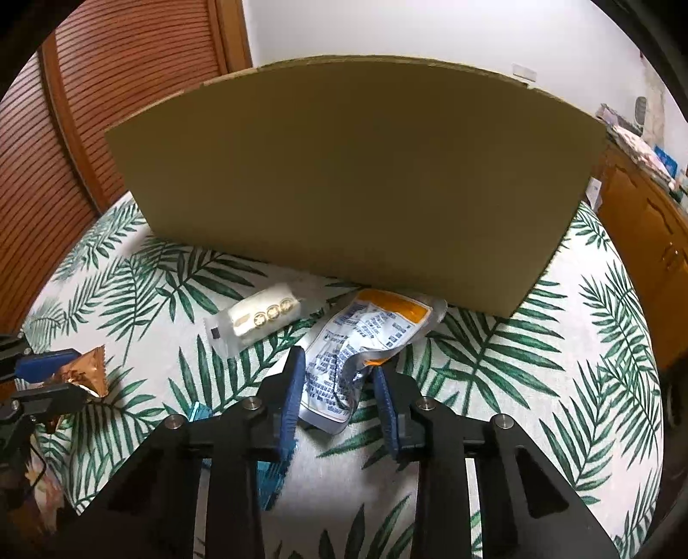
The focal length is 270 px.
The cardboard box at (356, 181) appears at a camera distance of 10 cm.
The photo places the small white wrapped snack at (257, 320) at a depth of 13 cm.
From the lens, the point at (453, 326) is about 14 cm away.
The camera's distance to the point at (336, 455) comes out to 10 cm.
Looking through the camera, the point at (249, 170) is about 12 cm away.
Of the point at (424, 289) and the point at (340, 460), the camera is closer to the point at (340, 460).
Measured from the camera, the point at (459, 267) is 12 cm away.
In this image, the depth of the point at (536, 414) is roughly 10 cm.
